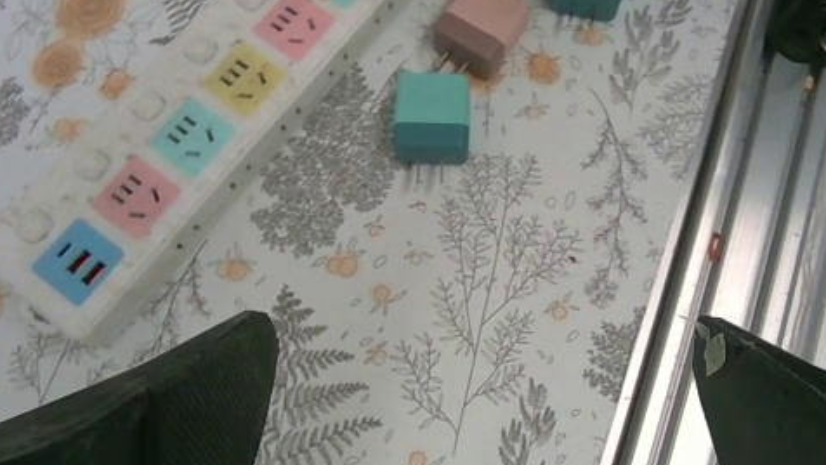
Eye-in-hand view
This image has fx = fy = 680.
Is the x-value of the white power strip at x=188, y=120 larger than that of the metal rail at x=743, y=278 in the image?
no
If the picture were rotated 270 degrees clockwise, would the white power strip at x=188, y=120 appear above or below the metal rail at x=743, y=278?
below
